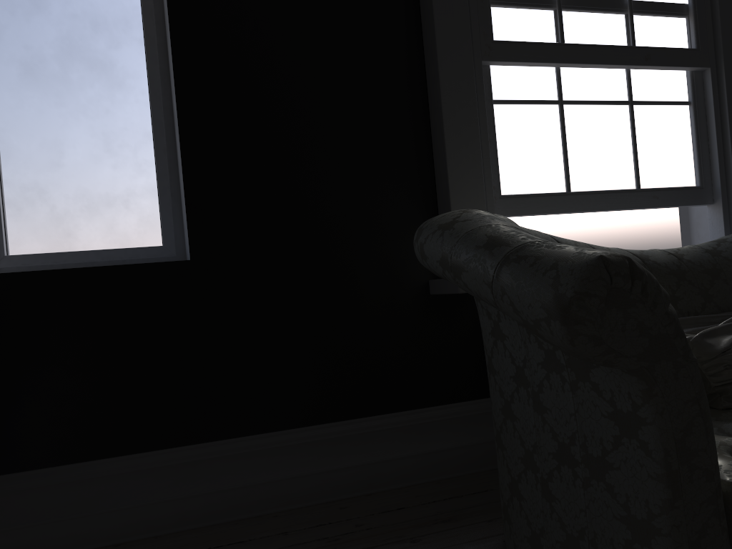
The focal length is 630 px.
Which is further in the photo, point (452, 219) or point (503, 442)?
point (503, 442)

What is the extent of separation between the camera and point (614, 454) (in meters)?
1.44

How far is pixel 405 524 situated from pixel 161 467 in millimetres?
992

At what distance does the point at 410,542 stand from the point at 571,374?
1.03m

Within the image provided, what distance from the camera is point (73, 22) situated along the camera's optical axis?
2807mm

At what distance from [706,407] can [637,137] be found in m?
2.33

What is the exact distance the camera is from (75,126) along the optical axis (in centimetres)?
280

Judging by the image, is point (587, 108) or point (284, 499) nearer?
point (284, 499)

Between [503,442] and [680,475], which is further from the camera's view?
[503,442]

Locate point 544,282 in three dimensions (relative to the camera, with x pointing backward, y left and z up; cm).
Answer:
(-131, -37, 1)

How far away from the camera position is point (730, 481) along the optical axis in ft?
4.56

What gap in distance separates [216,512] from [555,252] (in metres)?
1.86

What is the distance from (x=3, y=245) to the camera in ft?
8.74

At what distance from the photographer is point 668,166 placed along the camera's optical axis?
335cm

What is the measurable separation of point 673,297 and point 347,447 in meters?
1.48

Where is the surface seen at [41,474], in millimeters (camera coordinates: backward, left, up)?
(-2414, 1234, -713)

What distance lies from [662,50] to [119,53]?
8.78 ft

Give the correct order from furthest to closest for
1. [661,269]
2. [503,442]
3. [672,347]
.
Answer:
[661,269] → [503,442] → [672,347]

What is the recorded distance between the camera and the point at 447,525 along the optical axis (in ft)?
7.70

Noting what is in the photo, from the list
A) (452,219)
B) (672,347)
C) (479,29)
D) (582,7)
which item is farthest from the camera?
(582,7)

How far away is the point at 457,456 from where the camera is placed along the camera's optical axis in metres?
2.92

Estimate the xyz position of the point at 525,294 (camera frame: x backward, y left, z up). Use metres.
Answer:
(-1.35, -0.34, -0.02)

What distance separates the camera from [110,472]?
2.48m
